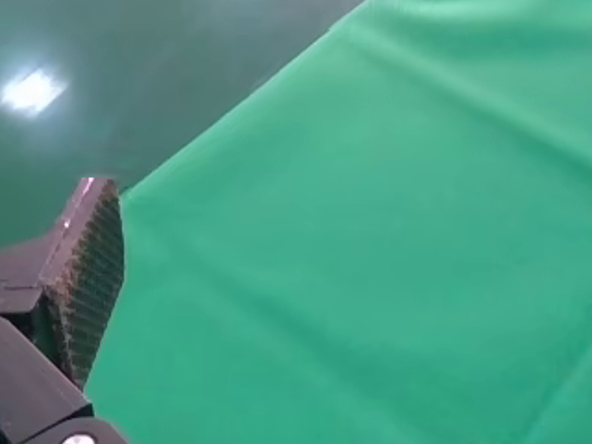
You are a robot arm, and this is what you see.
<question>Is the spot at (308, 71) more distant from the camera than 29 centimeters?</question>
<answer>Yes.</answer>
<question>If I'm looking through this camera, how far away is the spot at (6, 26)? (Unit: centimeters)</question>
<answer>Estimated at 67.3 centimeters.</answer>
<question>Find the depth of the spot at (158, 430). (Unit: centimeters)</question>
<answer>49.0 centimeters from the camera.</answer>
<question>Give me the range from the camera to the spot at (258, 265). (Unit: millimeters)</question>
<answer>551 millimeters from the camera.</answer>
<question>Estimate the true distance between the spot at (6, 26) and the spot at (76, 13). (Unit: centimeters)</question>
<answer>Best guess: 5.8 centimeters.</answer>
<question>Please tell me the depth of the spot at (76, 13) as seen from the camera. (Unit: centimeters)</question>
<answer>Around 68.6 centimeters.</answer>
